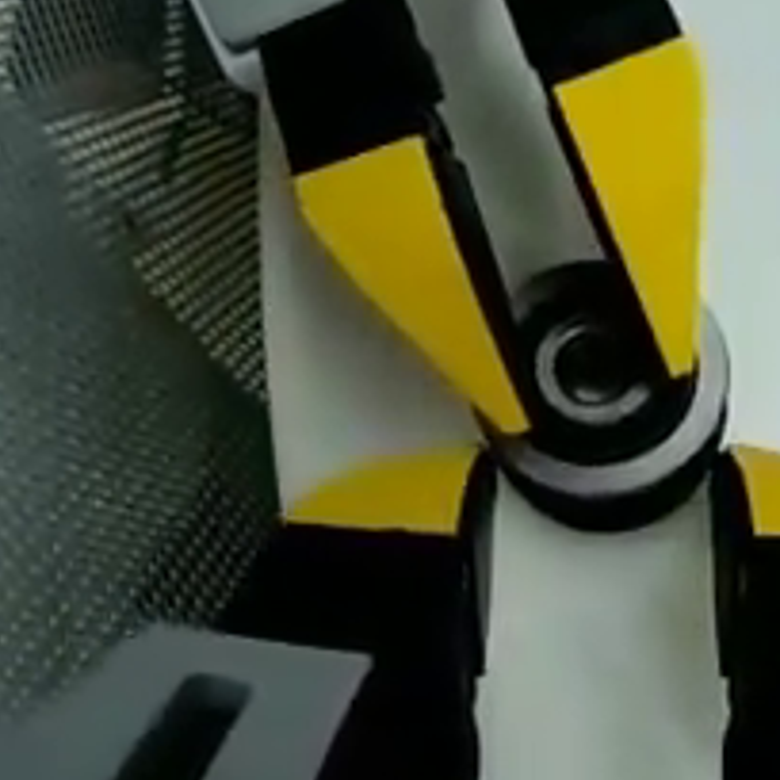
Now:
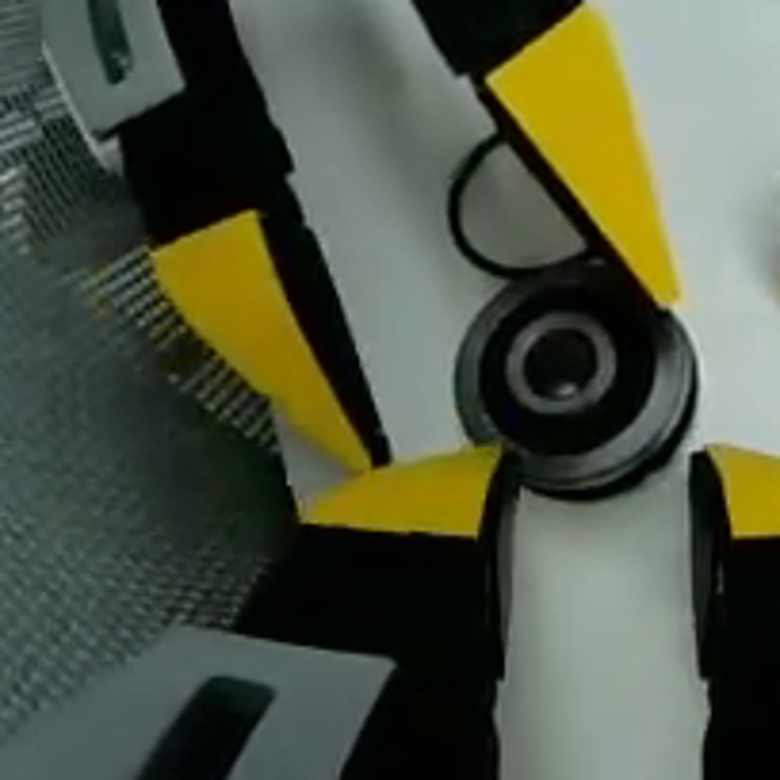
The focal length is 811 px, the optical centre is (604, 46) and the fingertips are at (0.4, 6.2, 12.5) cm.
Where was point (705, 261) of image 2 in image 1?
[771, 280]
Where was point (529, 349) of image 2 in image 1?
[563, 346]
